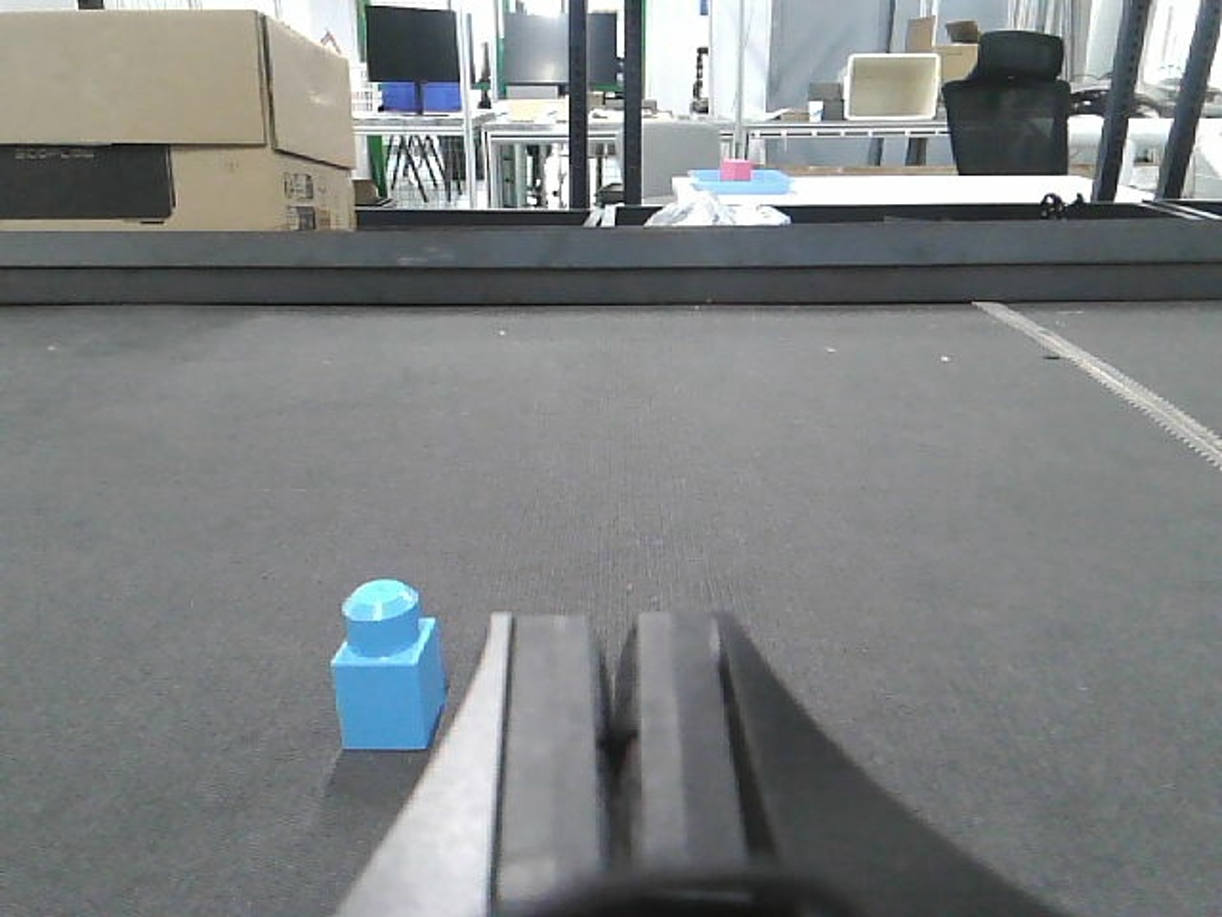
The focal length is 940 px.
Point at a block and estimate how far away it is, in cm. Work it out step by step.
Pixel: (388, 669)
Opposite edges: (389, 579), (389, 749)
Span in pixels = 749 - 579 = 170 px
Real span ≈ 6.3 cm
Depth = focal length × real span / span in pixels = 940 × 6.3 / 170 = 34.8 cm
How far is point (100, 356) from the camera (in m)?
0.894
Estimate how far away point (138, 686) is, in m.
0.398
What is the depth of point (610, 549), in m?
0.499
